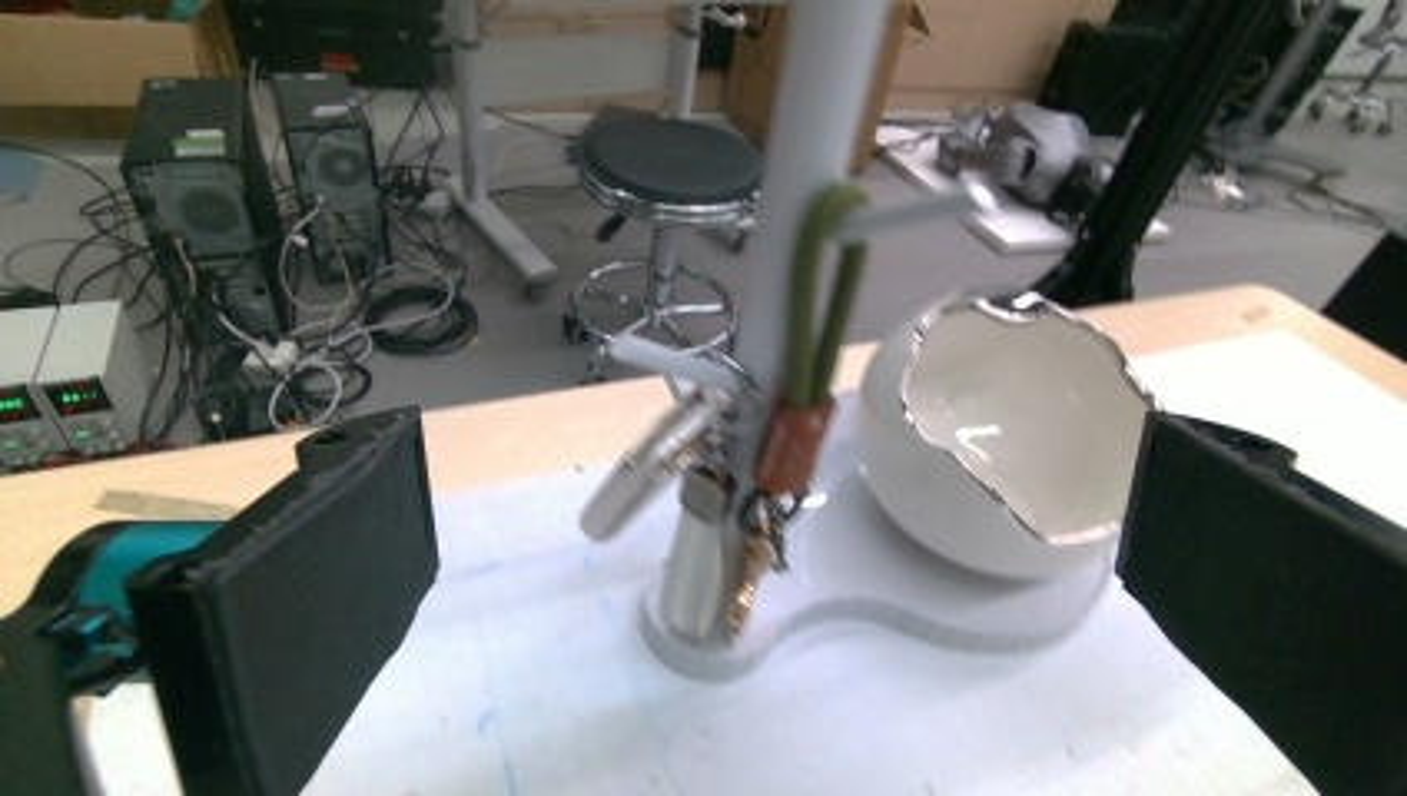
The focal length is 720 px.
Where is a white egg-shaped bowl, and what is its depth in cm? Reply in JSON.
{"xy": [1003, 399], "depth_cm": 36.3}
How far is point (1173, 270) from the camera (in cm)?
219.6
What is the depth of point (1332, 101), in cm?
379.7
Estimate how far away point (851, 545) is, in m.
0.34
